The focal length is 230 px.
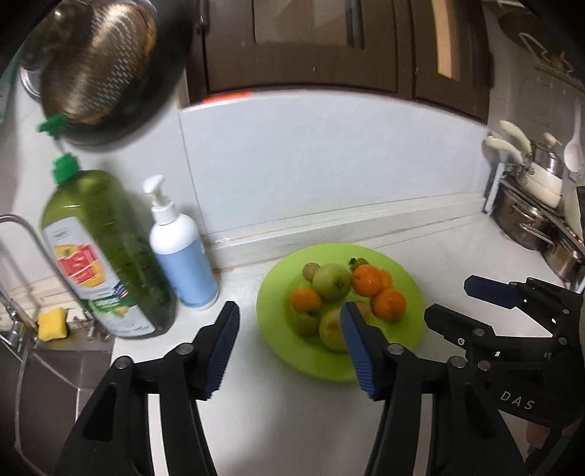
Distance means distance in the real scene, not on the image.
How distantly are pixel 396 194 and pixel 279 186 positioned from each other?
8.91 inches

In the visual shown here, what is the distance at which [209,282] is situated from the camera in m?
0.282

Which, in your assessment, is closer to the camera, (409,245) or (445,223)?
(409,245)

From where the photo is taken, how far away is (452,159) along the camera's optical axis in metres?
0.363

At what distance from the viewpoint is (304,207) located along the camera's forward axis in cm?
35.1

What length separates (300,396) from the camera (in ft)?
0.663

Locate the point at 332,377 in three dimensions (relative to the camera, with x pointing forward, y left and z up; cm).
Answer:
(20.0, -4.4, -13.1)

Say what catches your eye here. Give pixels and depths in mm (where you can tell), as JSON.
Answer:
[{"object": "yellow sponge", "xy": [54, 323]}, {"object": "white-and-pale-blue pump bottle", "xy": [181, 256], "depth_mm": 231}, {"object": "green bottle", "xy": [106, 253], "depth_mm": 169}]

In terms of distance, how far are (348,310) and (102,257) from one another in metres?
0.225

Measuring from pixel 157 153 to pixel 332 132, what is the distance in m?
0.241

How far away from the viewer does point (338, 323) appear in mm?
219

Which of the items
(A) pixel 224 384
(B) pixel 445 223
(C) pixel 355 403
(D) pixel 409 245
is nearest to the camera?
(C) pixel 355 403

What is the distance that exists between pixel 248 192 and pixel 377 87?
30.6 centimetres

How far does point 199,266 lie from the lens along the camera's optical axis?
257 mm

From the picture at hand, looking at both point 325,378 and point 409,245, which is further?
point 409,245

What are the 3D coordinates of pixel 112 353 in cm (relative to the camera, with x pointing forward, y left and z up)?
(22.8, 26.1, -15.4)

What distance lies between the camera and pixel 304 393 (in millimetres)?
204

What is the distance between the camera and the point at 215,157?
26.6cm
